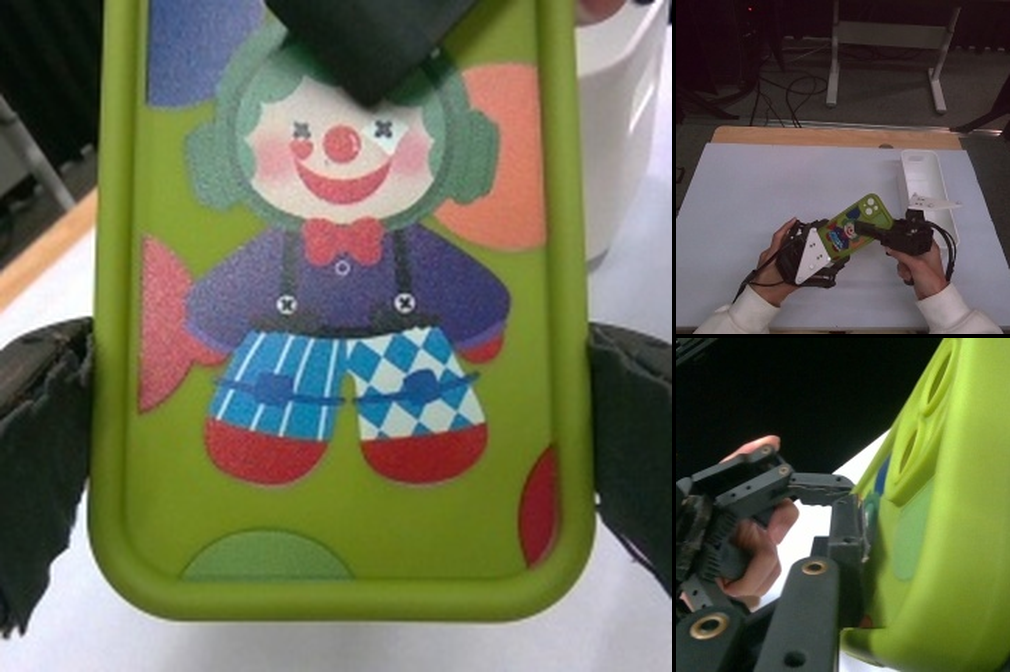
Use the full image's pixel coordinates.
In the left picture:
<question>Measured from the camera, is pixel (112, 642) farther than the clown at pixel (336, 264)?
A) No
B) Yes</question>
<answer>B</answer>
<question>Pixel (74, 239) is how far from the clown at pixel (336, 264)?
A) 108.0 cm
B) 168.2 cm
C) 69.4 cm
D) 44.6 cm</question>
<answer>D</answer>
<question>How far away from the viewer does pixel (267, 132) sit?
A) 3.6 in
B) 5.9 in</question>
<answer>A</answer>
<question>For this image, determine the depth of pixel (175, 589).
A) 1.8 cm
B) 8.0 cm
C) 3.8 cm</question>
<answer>B</answer>
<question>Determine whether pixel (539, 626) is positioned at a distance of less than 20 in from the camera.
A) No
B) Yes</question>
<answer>B</answer>
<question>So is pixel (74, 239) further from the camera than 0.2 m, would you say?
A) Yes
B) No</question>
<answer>A</answer>
